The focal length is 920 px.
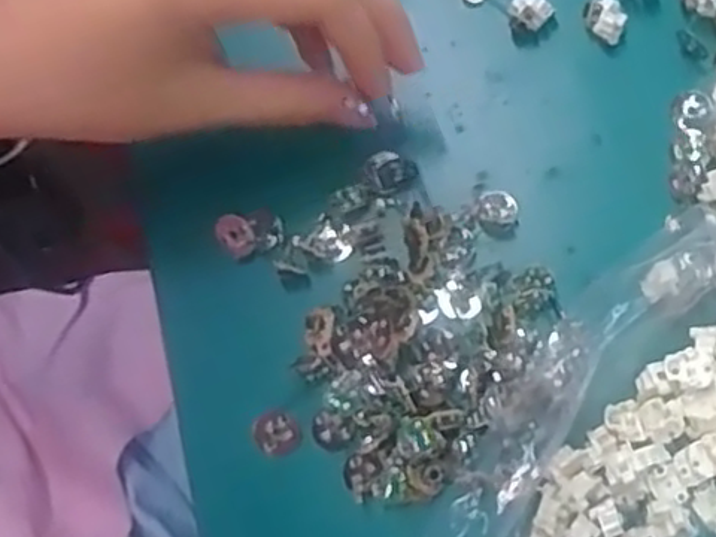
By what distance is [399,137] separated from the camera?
0.35 meters

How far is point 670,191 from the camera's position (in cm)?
31.8

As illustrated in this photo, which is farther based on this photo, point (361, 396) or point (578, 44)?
point (578, 44)

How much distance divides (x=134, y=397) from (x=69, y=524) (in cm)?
6.0

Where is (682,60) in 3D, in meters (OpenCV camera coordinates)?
(0.123, -0.080, 0.332)

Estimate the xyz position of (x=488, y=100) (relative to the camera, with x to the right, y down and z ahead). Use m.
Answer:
(0.050, -0.064, 0.344)

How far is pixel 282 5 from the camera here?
0.27 m

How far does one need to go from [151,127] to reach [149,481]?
20.3 centimetres

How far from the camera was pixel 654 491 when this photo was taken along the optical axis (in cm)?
28.9

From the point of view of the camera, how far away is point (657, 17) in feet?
1.12

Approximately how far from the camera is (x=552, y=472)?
295 mm

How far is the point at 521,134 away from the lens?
0.34 m

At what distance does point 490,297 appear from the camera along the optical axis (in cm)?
32.0

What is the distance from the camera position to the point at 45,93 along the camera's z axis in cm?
28.9

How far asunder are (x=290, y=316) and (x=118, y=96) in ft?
0.32

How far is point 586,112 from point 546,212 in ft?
0.14

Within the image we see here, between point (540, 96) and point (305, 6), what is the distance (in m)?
0.11

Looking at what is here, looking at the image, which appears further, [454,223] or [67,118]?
[454,223]

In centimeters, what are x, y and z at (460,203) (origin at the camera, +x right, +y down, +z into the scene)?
(3.8, -2.4, 33.6)

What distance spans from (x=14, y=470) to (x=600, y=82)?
0.978 feet

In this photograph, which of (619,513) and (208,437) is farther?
(208,437)
